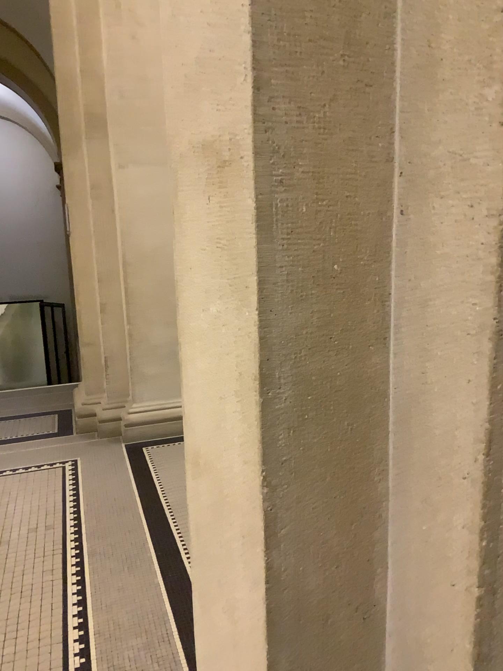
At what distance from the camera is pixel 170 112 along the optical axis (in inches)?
39.5

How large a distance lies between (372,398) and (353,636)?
35 centimetres

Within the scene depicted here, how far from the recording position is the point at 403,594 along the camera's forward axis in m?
0.75

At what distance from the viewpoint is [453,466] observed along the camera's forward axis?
63 centimetres

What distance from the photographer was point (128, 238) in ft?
13.7

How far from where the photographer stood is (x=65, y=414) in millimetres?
4961

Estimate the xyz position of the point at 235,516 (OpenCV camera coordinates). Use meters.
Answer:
(-0.02, 0.28, 0.84)

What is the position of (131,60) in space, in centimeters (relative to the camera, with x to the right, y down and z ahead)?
(-84, -188, 391)

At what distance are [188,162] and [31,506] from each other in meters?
2.94

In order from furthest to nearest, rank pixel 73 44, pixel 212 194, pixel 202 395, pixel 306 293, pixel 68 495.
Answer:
1. pixel 73 44
2. pixel 68 495
3. pixel 202 395
4. pixel 212 194
5. pixel 306 293

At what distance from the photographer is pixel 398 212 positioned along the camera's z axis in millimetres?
689

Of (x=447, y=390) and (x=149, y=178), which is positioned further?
(x=149, y=178)

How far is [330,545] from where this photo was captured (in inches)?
29.8

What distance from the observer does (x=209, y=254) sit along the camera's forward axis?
85 cm

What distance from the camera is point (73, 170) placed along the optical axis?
4.14 metres

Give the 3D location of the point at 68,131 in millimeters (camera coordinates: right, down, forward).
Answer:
(-1344, -1452, 4109)

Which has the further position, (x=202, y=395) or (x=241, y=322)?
(x=202, y=395)

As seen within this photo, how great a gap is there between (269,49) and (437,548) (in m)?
0.61

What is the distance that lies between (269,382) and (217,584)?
20.2 inches

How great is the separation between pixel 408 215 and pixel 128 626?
7.17 ft

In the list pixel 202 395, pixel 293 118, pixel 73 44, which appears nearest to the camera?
pixel 293 118

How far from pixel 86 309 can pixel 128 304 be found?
37 cm

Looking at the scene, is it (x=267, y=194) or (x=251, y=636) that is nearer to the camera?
(x=267, y=194)
